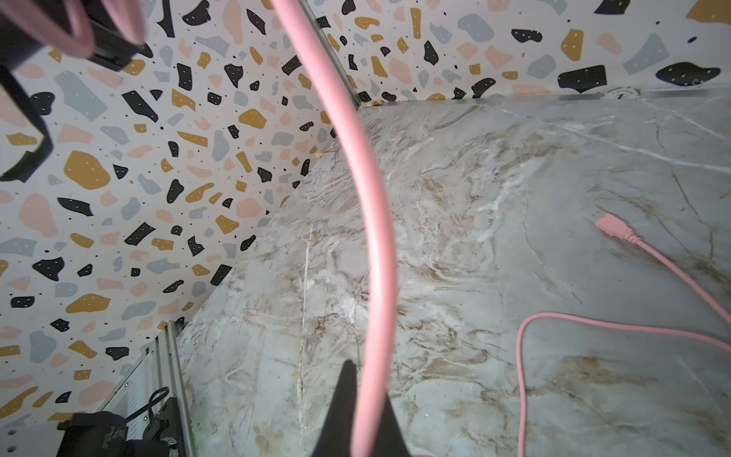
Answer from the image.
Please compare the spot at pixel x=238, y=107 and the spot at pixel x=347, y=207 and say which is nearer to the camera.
the spot at pixel x=347, y=207
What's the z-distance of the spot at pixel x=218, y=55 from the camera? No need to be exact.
55cm
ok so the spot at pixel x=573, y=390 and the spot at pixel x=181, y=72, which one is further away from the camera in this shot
the spot at pixel x=181, y=72
